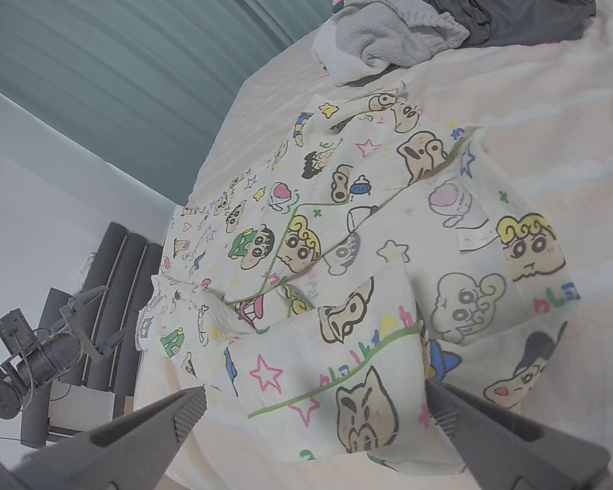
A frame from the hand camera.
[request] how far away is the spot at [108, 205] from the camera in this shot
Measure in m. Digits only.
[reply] 1.5
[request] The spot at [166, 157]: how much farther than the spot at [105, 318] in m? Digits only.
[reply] 0.5
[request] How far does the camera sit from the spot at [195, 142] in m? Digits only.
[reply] 1.7
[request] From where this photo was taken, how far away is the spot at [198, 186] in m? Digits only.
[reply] 0.6
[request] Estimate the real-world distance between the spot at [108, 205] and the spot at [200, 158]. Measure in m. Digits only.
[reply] 0.8
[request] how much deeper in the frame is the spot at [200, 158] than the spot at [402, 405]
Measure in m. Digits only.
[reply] 1.7
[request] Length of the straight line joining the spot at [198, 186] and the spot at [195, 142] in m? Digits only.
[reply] 1.4
